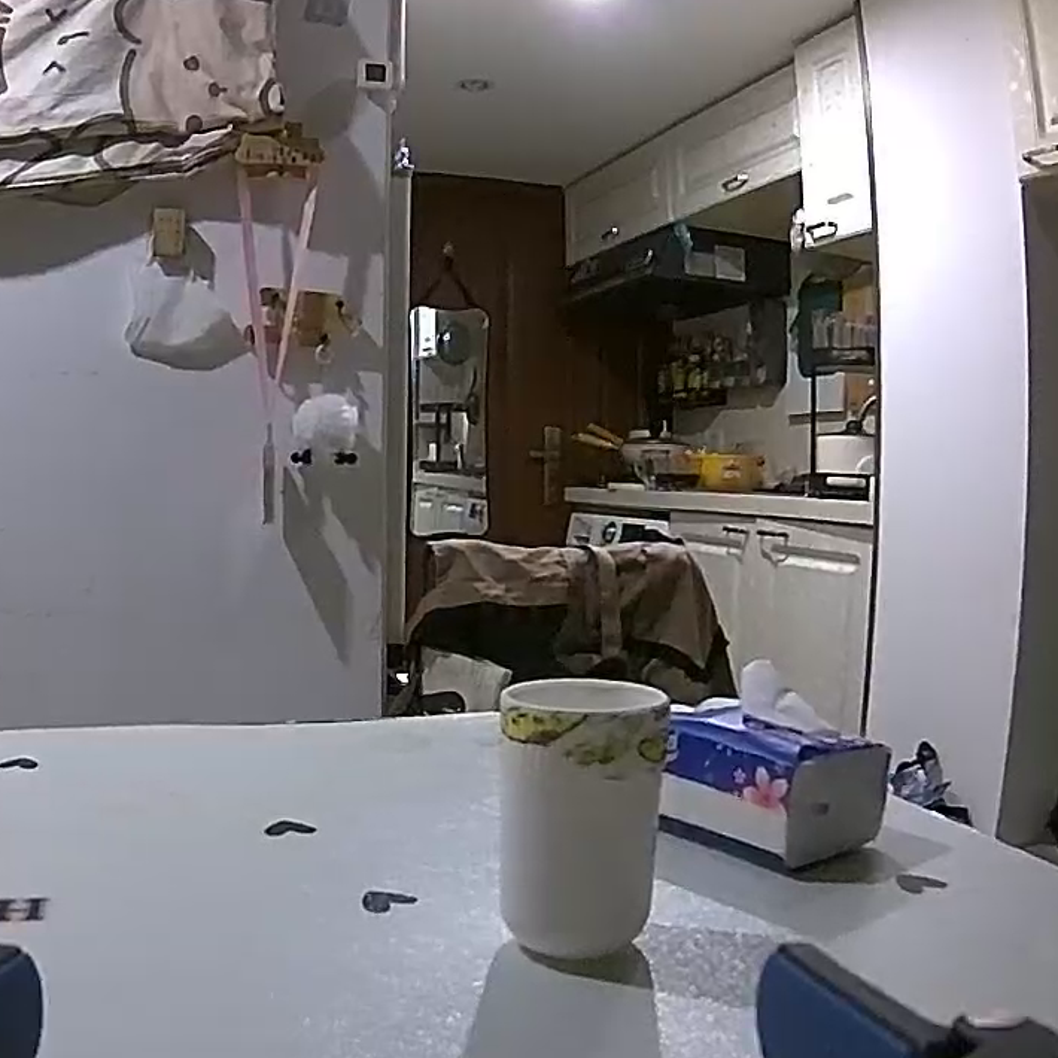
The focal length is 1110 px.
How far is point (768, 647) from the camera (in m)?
2.420
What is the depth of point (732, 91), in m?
2.465
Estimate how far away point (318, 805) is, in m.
0.630
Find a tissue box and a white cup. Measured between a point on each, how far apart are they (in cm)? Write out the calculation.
Tissue box: at (769, 792), depth ≈ 50.5 cm
White cup: at (578, 745), depth ≈ 39.8 cm
Gap in the image plane ≈ 11.3 cm
Depth gap = 50.5 − 39.8 = 10.7 cm
Distance = √(gap in the image plane² + depth gap²) = √(11.3² + 10.7²) = 15.6 cm
